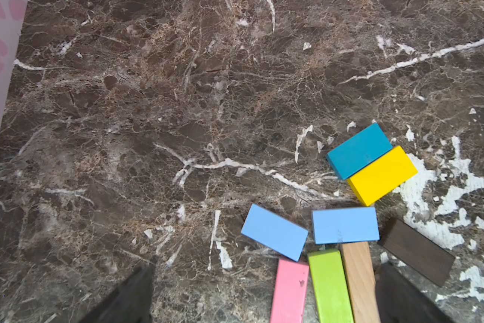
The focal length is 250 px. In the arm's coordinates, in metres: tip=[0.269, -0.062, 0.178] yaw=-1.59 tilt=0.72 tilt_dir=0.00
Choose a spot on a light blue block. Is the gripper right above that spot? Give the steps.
Light blue block: pixel (265, 227)
Going straight down, the gripper lands at: (267, 236)
Offset right in the image ≈ -0.001 m
Offset up in the image ≈ 0.008 m
Image right, in the arm's axes = (cos(yaw), sin(yaw)) = (cos(-1.59), sin(-1.59)) = (-0.019, -1.000)
Image up, in the arm's axes = (-sin(yaw), cos(yaw)) = (1.000, -0.019)
Move = offset right × image right + offset up × image up = -0.001 × (-0.019, -1.000) + 0.008 × (1.000, -0.019) = (0.008, 0.001) m
New position = tip + move = (0.269, -0.062) + (0.008, 0.001) = (0.277, -0.061) m
Length of the move = √(0.008² + 0.001²) = 0.008 m
Lined up (within 0.02 m)? 0.008 < 0.02, so yes
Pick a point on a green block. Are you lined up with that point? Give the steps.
Green block: pixel (325, 261)
Going straight down, the gripper lands at: (267, 236)
Offset right in the image ≈ 0.055 m
Offset up in the image ≈ -0.021 m
Image right, in the arm's axes = (cos(yaw), sin(yaw)) = (cos(-1.59), sin(-1.59)) = (-0.019, -1.000)
Image up, in the arm's axes = (-sin(yaw), cos(yaw)) = (1.000, -0.019)
Move = offset right × image right + offset up × image up = 0.055 × (-0.019, -1.000) + (-0.021) × (1.000, -0.019) = (-0.022, -0.055) m
New position = tip + move = (0.269, -0.062) + (-0.022, -0.055) = (0.247, -0.117) m
Length of the move = √((-0.022)² + (-0.055)²) = 0.059 m
Lined up (within 0.02 m)? 0.059 ≥ 0.02, so no
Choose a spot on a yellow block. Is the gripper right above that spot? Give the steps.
Yellow block: pixel (392, 169)
Going straight down, the gripper lands at: (267, 236)
Offset right in the image ≈ 0.125 m
Offset up in the image ≈ 0.058 m
Image right, in the arm's axes = (cos(yaw), sin(yaw)) = (cos(-1.59), sin(-1.59)) = (-0.019, -1.000)
Image up, in the arm's axes = (-sin(yaw), cos(yaw)) = (1.000, -0.019)
Move = offset right × image right + offset up × image up = 0.125 × (-0.019, -1.000) + 0.058 × (1.000, -0.019) = (0.056, -0.126) m
New position = tip + move = (0.269, -0.062) + (0.056, -0.126) = (0.325, -0.188) m
Length of the move = √(0.056² + (-0.126)²) = 0.138 m
Lined up (within 0.02 m)? 0.138 ≥ 0.02, so no
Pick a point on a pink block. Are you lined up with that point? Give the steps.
Pink block: pixel (292, 272)
Going straight down, the gripper lands at: (267, 236)
Offset right in the image ≈ 0.025 m
Offset up in the image ≈ -0.030 m
Image right, in the arm's axes = (cos(yaw), sin(yaw)) = (cos(-1.59), sin(-1.59)) = (-0.019, -1.000)
Image up, in the arm's axes = (-sin(yaw), cos(yaw)) = (1.000, -0.019)
Move = offset right × image right + offset up × image up = 0.025 × (-0.019, -1.000) + (-0.030) × (1.000, -0.019) = (-0.030, -0.024) m
New position = tip + move = (0.269, -0.062) + (-0.030, -0.024) = (0.239, -0.086) m
Length of the move = √((-0.030)² + (-0.024)²) = 0.038 m
Lined up (within 0.02 m)? 0.038 ≥ 0.02, so no
